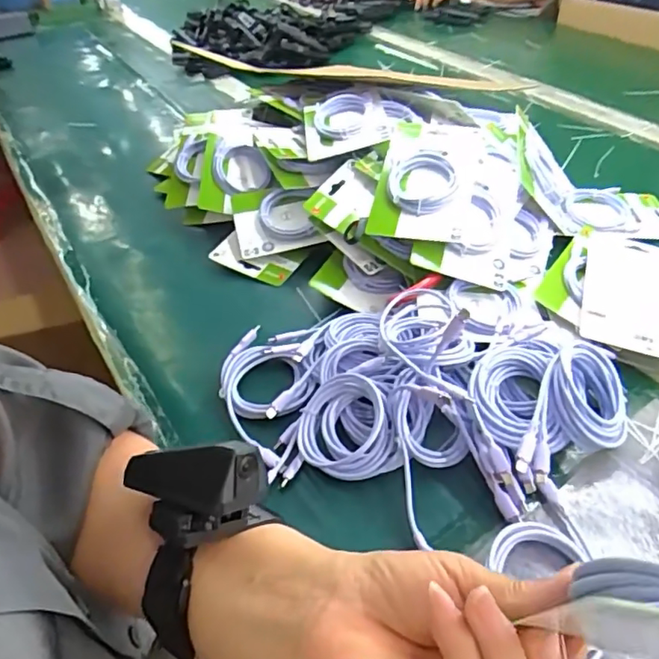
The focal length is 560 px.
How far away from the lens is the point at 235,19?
1.278m

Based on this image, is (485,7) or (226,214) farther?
(485,7)

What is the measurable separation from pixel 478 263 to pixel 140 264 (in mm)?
406

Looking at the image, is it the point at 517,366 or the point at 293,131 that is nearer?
the point at 517,366

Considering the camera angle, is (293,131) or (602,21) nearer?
(293,131)

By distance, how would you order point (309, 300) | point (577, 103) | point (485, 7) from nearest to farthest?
1. point (309, 300)
2. point (577, 103)
3. point (485, 7)

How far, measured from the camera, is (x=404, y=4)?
4.872ft

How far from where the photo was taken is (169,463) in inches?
11.01

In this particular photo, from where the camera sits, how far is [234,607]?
0.820 feet

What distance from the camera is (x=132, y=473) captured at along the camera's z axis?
0.948ft

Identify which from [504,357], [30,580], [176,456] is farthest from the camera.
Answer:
[504,357]

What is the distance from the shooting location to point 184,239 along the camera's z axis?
0.733 metres

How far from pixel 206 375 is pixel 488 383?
304mm

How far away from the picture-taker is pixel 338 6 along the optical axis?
1.464 meters

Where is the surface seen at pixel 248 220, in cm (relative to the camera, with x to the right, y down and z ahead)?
(-9.7, -13.2, 69.0)

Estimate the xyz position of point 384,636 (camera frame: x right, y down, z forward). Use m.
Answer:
(0.022, 0.122, 0.228)

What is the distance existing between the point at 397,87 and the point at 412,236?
11.49 inches

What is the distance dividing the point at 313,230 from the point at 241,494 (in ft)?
1.443

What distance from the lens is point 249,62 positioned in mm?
1177

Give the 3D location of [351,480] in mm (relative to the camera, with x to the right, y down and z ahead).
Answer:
(18, 119, 448)

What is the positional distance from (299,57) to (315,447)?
98.7 cm

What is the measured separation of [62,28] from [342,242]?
1.358 m

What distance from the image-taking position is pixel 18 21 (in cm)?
161.4
